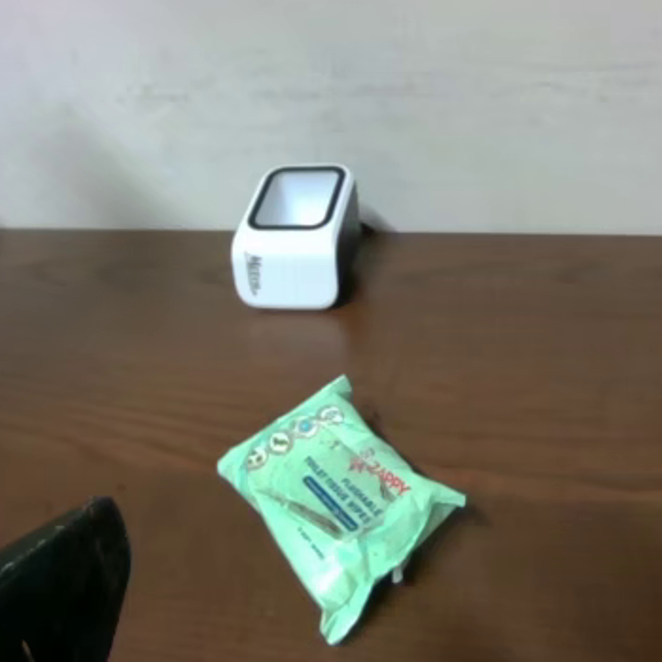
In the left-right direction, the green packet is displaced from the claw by 1.3 inches left.
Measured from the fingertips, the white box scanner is 16.3 inches away.
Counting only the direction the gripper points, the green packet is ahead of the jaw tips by 5.7 inches.
